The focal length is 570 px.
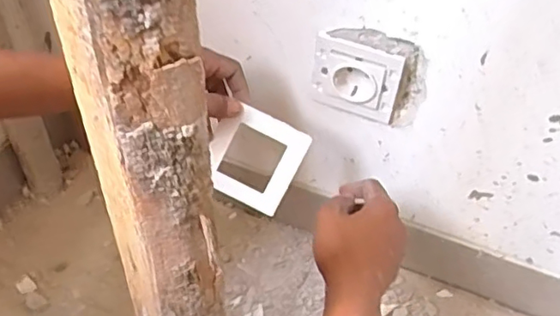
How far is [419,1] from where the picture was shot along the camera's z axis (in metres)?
0.475

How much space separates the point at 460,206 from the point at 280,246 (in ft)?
0.763

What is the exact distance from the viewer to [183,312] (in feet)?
1.116

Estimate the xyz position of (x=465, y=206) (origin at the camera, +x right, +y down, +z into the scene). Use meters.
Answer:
(0.194, 0.051, 0.609)

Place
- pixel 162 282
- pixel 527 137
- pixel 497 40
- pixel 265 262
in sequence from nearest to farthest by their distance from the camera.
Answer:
pixel 162 282 < pixel 497 40 < pixel 527 137 < pixel 265 262

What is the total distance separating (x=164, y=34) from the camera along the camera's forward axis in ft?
0.697

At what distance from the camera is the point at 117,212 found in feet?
0.978

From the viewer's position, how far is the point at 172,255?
0.990 ft

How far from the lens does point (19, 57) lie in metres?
0.385

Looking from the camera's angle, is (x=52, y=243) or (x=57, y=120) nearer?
(x=52, y=243)

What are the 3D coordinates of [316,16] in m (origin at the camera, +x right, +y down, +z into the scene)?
(0.033, -0.128, 0.525)

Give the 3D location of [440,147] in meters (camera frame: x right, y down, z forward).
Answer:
(0.157, -0.011, 0.570)

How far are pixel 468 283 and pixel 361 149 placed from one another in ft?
0.729

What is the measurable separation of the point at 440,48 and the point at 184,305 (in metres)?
0.309

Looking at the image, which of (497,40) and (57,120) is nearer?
(497,40)

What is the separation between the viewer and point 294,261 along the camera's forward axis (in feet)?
2.354

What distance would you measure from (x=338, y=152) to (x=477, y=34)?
0.209m

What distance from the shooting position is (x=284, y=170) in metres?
0.544

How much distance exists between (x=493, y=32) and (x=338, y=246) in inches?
8.37

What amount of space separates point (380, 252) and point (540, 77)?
194 mm

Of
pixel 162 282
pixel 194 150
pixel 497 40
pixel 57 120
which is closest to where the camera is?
pixel 194 150

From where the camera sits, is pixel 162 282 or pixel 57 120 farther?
pixel 57 120

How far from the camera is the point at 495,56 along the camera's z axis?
1.579 feet
